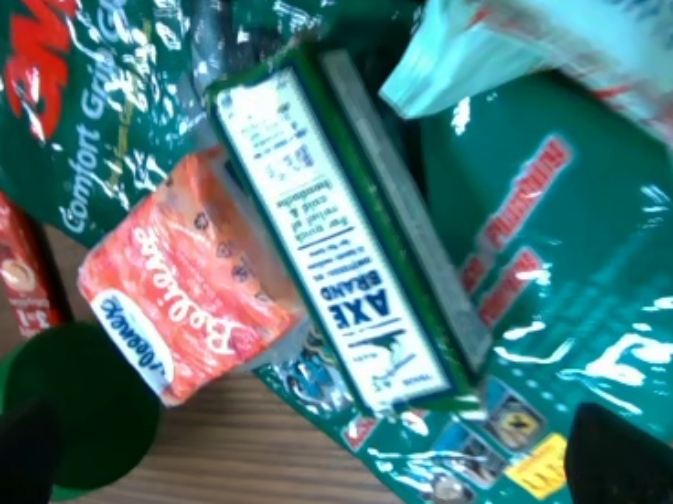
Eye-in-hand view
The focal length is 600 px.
The side of the gripper that the teal packet near (630, 311) is on is the right.
The gripper's remaining advance to be level with the teal packet near (630, 311) is 0.044 meters.
